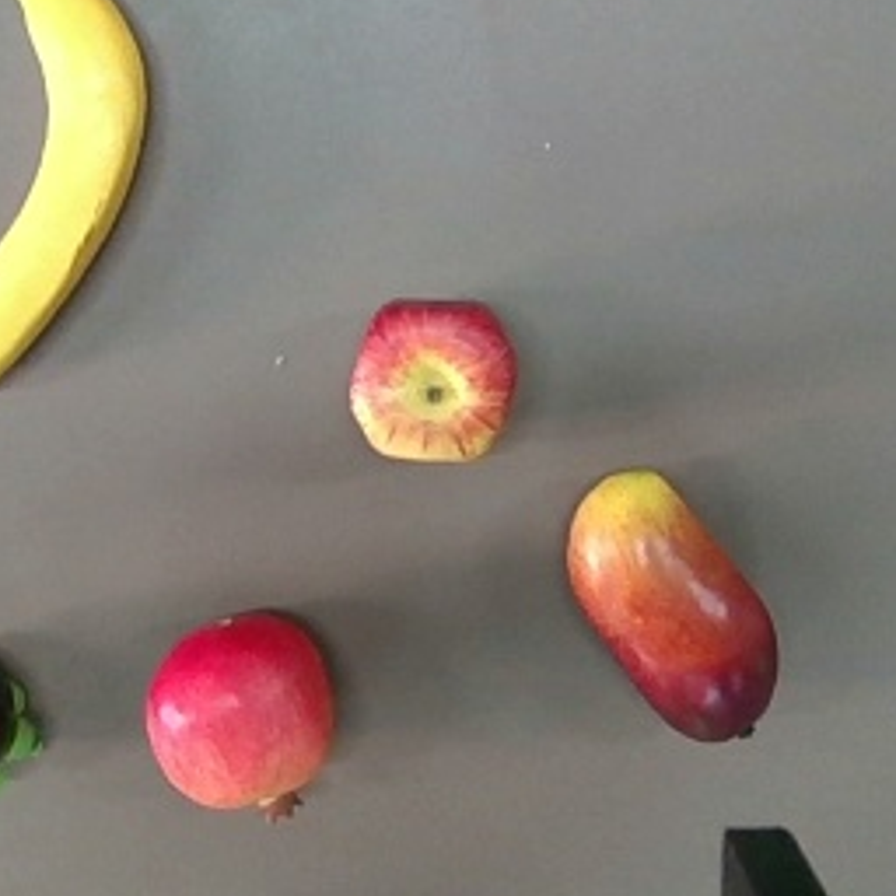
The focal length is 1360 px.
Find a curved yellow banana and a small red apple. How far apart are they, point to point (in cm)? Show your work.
Curved yellow banana: pixel (43, 176), depth ≈ 53.5 cm
Small red apple: pixel (435, 379), depth ≈ 51.7 cm
Gap across the image ≈ 17.4 cm
Depth gap = 53.5 - 51.7 = 1.8 cm
Distance = sqrt(gap across the image^2 + depth gap^2) = sqrt(17.4^2 + 1.8^2) = 17.5 cm
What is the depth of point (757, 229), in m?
0.56
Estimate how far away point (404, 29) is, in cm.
55.2
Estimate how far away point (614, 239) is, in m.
0.56
